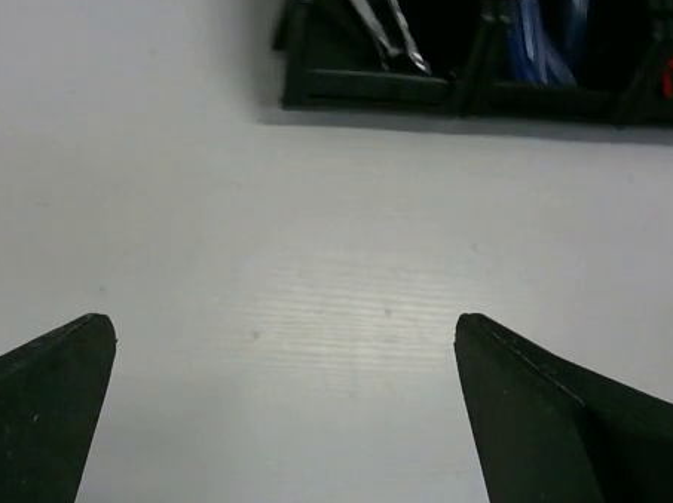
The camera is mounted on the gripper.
Point (x=45, y=88) has a depth from the camera of 34.2 cm.
The estimated depth of point (x=421, y=405) from the camera is 36.7 cm.
Straight-line distance, point (x=534, y=336) to point (x=320, y=254): 15.9 cm.
The distance of point (x=45, y=88) from point (x=421, y=405) is about 30.3 cm.
The distance separating point (x=577, y=17) and point (x=581, y=284) is roughly 19.2 cm.
Point (x=642, y=293) sits 43.5 cm from the camera.
From the lens, point (x=581, y=284) is about 42.2 cm away.
Point (x=534, y=336) lies at roughly 40.1 cm from the camera.
